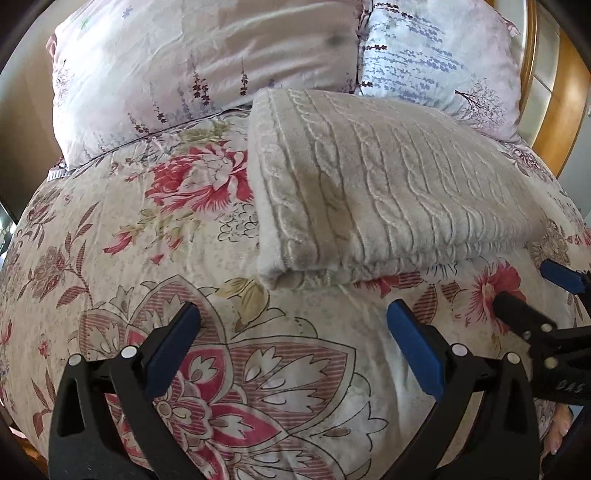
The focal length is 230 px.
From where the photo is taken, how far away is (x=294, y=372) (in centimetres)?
9.6

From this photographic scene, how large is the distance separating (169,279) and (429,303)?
0.531 ft

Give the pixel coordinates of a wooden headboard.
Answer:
[561, 92]

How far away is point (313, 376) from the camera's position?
9.5 centimetres

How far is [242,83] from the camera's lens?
0.235 m

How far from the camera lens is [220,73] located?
0.213 m

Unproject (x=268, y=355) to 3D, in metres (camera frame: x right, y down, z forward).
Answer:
(-0.013, 0.057, 0.102)

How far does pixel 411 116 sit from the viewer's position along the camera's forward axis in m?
0.157

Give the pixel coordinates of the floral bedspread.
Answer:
(184, 258)

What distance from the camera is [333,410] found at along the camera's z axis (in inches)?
3.28

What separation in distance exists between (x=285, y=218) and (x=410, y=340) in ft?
0.260

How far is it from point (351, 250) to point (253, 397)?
3.37 inches

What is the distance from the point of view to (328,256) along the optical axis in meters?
0.103

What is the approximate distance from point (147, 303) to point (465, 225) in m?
0.199

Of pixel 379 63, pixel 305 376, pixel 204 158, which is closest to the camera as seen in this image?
pixel 305 376

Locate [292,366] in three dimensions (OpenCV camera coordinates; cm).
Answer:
(-0.1, 6.1, 9.8)

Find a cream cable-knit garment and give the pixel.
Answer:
(384,188)

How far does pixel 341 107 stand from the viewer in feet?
0.508

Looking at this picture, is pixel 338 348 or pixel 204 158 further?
pixel 204 158

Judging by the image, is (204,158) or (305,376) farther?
(204,158)
